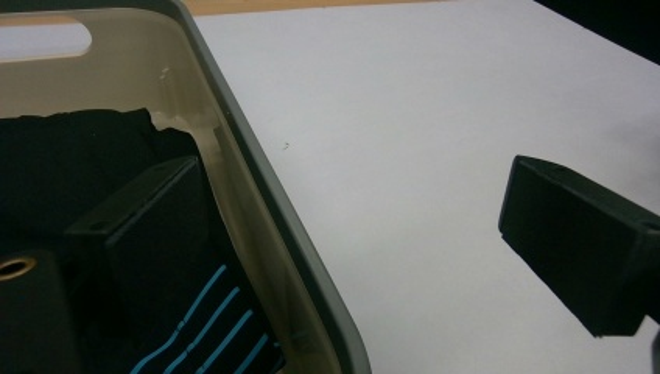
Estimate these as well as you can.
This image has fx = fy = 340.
Prompt: Which is more close to camera, the spot at (x=134, y=162) or the spot at (x=617, y=119)?
Response: the spot at (x=134, y=162)

Prompt: whats closer to the camera the spot at (x=263, y=145) or the spot at (x=590, y=222)
Response: the spot at (x=590, y=222)

Prompt: Distance from the spot at (x=617, y=119) to the spot at (x=431, y=69)? I need it in cm.
Response: 20.9 centimeters

Prompt: Please verify whether the lens is less than 30 centimeters from the spot at (x=403, y=301). Yes or no?
Response: yes

Prompt: How far apart are the spot at (x=403, y=301) and the spot at (x=196, y=281) in real space, point to point? I need it in cm.
Response: 11.3 centimeters

Prompt: Which one is closer up, the spot at (x=196, y=281) or the spot at (x=431, y=69)?
Response: the spot at (x=196, y=281)

